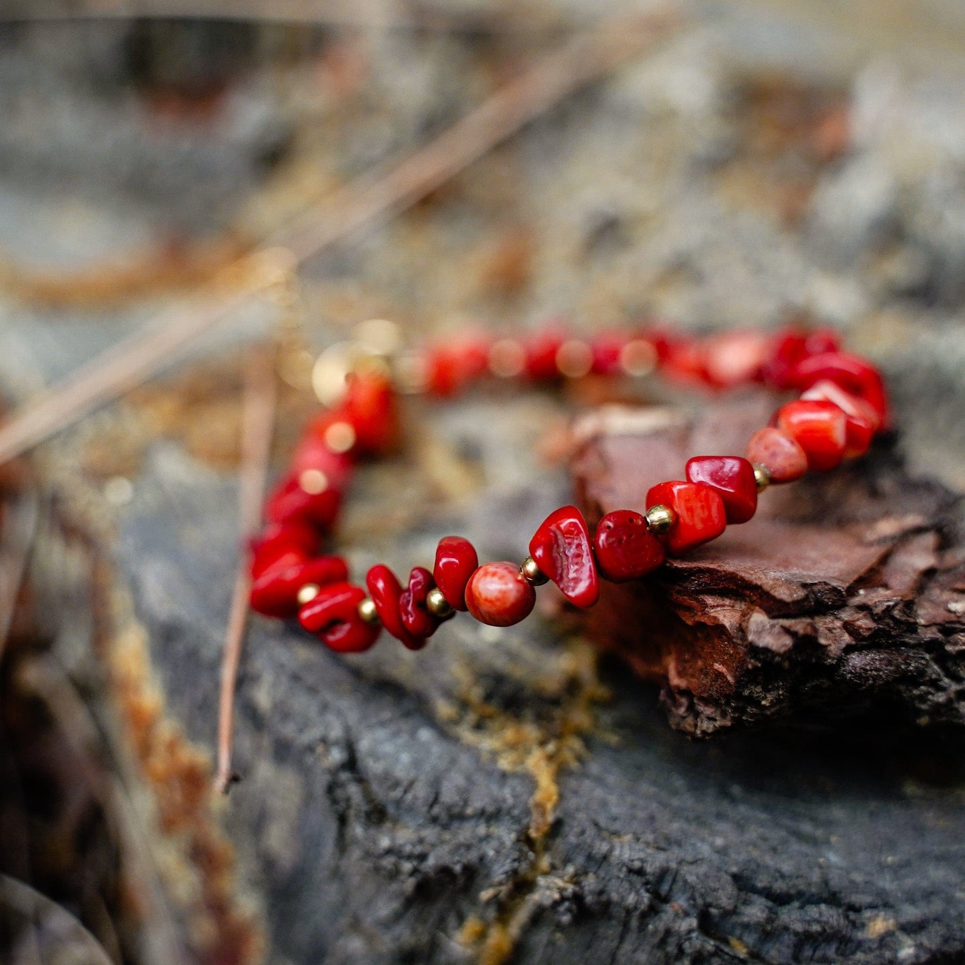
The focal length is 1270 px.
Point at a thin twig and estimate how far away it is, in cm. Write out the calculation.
Position in the image: (249, 522)
Edge pixels: (222, 793), (260, 348)
Apparent size = √((260 − 222)² + (793 − 348)²) = 447 px
True size ≈ 5.3 cm
Depth = focal length × true size ÷ apparent size = 1270 × 5.3 ÷ 447 = 15.1 cm
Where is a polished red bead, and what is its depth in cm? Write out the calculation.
Position in the image: (290, 581)
Edge pixels: (251, 602), (344, 561)
Apparent size = √((344 − 251)² + (602 − 561)²) = 102 px
True size ≈ 1.0 cm
Depth = focal length × true size ÷ apparent size = 1270 × 1.0 ÷ 102 = 12.5 cm
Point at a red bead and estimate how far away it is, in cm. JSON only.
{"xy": [566, 555], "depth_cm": 11.7}
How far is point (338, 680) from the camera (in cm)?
12.6
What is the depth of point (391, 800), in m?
0.117
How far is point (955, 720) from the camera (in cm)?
11.2
